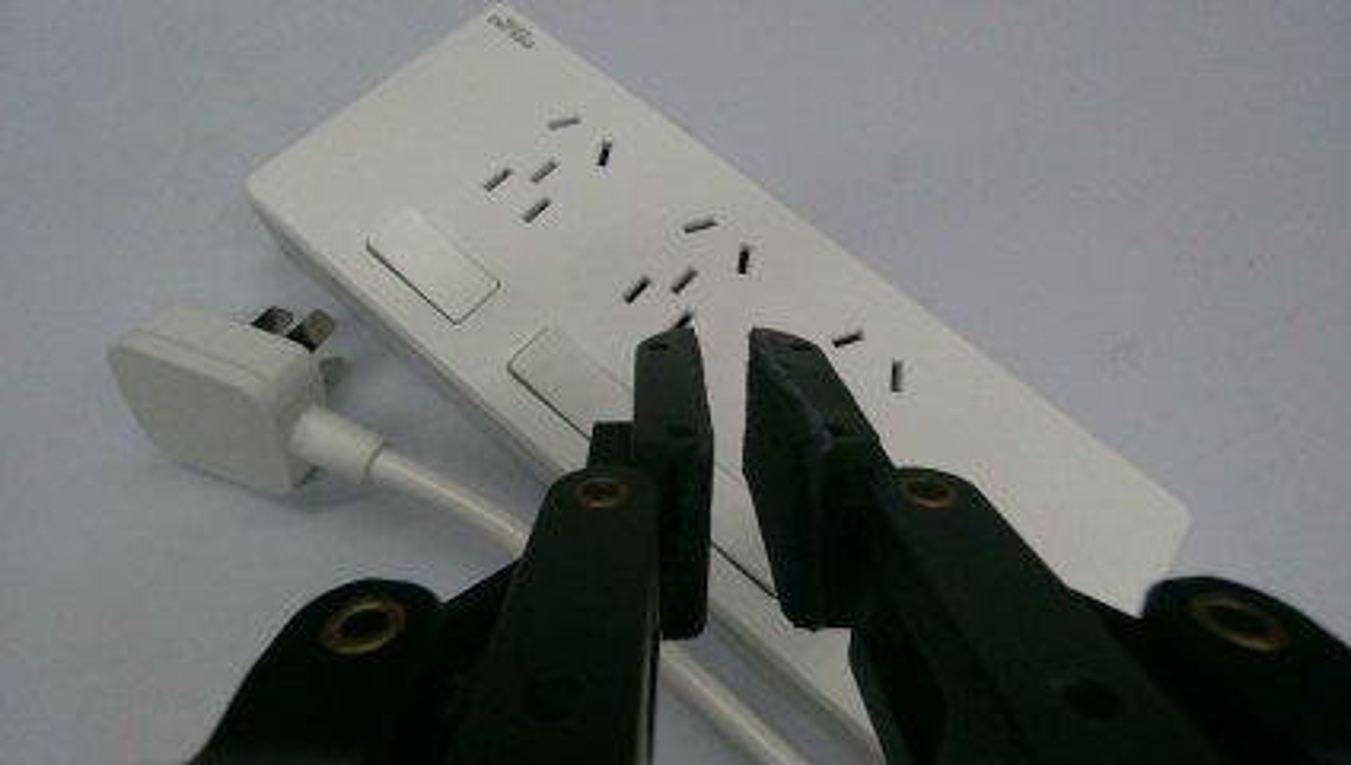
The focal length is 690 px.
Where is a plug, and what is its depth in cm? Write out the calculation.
Position in the image: (221, 377)
Opposite edges: (123, 393), (324, 403)
Size in pixels = √((324 − 123)² + (403 − 393)²) = 201 px
Real size ≈ 3.9 cm
Distance = focal length × real size ÷ size in pixels = 690 × 3.9 ÷ 201 = 13.4 cm
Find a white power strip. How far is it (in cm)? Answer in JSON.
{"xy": [527, 227], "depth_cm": 16.0}
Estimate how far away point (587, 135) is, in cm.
17.1
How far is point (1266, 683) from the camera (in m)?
0.050
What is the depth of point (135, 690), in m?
0.140
